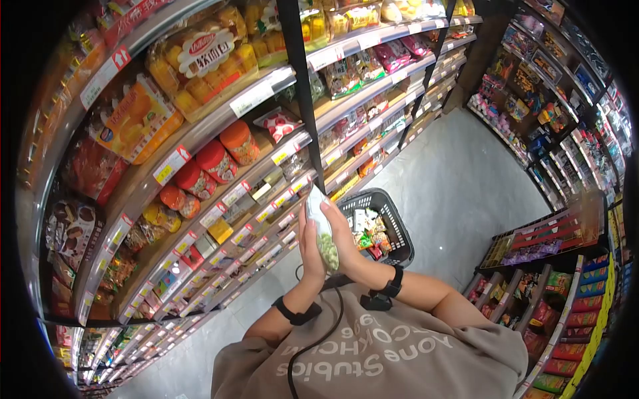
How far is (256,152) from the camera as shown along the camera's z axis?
570mm

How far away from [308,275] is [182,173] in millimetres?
419

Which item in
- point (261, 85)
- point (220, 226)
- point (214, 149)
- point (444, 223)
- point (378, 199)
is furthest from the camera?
point (444, 223)

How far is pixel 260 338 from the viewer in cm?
34.6

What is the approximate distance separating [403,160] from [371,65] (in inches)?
52.16

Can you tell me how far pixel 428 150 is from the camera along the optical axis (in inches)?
73.42

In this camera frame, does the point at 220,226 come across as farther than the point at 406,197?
No

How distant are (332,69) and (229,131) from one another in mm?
380

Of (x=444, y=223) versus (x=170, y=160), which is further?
(x=444, y=223)

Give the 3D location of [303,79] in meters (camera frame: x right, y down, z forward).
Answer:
(-0.058, -0.303, 0.436)

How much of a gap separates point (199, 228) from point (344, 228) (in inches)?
25.64

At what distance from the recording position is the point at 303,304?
15.24 inches

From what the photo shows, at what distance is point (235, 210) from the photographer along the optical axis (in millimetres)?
776

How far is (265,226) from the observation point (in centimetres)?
97.8

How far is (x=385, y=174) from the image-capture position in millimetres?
1755

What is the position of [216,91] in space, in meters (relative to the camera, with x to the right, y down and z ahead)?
(-0.220, -0.222, 0.318)

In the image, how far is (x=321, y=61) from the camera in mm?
410

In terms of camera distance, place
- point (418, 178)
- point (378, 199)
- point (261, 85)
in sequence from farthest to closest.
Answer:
point (418, 178)
point (378, 199)
point (261, 85)

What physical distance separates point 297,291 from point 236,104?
0.410m

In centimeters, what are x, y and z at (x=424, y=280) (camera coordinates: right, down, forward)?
(20.1, 16.1, 37.1)

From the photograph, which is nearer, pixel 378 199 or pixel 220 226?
pixel 220 226

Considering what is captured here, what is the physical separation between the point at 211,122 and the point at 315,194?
268 millimetres

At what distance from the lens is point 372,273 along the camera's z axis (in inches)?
14.46
